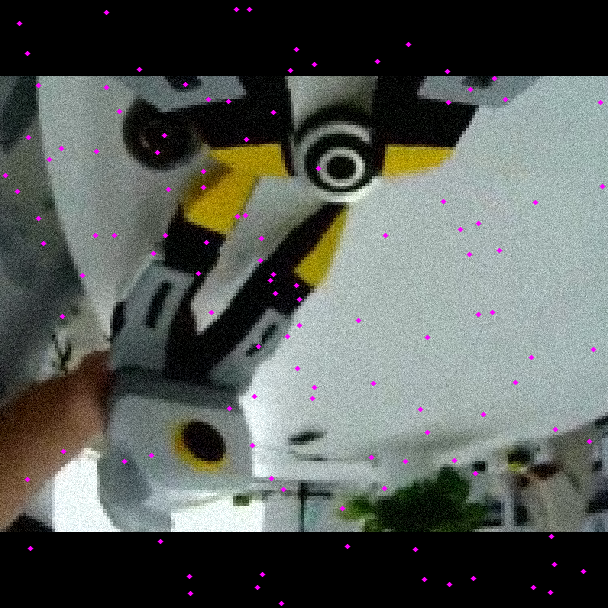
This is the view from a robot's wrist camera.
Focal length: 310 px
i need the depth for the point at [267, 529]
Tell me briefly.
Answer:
3771 mm from the camera.
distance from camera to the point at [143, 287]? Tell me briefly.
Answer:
127 mm or so.
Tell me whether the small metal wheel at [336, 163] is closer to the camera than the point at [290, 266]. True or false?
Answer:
true
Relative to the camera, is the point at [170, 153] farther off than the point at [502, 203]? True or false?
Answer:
false
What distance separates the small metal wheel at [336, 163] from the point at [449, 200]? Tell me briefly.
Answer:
Straight line: 70 mm.
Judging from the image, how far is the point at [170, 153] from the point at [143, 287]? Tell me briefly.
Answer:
61 mm or so.
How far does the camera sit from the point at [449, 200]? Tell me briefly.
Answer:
Estimated at 151 mm.
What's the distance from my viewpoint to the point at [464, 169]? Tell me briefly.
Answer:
134 mm from the camera.
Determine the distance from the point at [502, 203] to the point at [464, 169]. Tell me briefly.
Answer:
Best guess: 34 mm.
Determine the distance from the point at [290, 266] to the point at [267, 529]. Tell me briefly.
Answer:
My estimate is 4964 mm.
